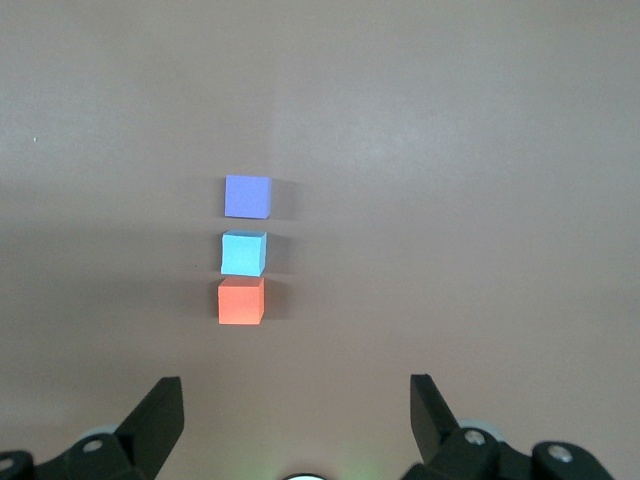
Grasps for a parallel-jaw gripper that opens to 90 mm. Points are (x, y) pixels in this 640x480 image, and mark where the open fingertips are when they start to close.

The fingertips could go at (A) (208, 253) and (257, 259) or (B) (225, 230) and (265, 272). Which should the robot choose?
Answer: B

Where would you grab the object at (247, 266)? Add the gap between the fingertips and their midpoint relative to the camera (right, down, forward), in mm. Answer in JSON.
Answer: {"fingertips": [[220, 250], [271, 253]], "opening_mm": 80, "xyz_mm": [-121, 16, 611]}

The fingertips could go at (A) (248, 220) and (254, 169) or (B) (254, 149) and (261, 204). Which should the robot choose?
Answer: A

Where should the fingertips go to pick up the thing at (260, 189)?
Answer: [[223, 193], [277, 197]]

